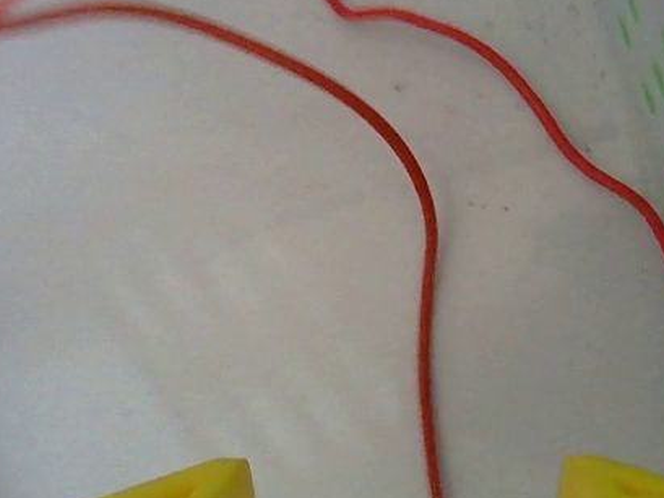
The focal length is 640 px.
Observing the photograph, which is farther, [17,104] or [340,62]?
[17,104]

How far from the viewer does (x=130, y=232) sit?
198 millimetres

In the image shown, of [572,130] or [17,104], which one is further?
[17,104]

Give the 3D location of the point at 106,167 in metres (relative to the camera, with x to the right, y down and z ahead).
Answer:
(-0.068, -0.025, 0.201)

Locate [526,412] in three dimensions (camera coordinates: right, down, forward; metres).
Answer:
(0.047, 0.040, 0.151)

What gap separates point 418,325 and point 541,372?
33mm

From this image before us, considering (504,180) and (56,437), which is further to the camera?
(56,437)

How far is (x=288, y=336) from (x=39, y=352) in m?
0.089

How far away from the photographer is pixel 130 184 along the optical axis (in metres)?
0.197

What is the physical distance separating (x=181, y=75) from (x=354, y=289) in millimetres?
82

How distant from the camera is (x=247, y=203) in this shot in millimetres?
182

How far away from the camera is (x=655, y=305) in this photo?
13.9 centimetres

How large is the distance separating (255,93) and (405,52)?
0.044m

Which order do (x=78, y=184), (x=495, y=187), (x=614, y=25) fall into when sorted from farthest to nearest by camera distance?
1. (x=78, y=184)
2. (x=495, y=187)
3. (x=614, y=25)

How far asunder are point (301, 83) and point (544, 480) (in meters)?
0.120

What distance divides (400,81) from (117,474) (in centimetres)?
14.4

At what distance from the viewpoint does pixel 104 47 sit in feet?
0.660

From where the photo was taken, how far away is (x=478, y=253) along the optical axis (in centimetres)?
15.6

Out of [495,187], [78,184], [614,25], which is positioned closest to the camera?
[614,25]

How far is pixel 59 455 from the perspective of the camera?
0.209m

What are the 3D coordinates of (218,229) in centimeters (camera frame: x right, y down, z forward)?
(-3.2, -0.6, 18.6)

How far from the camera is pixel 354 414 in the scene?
0.170 meters

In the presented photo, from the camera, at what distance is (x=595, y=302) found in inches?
5.69
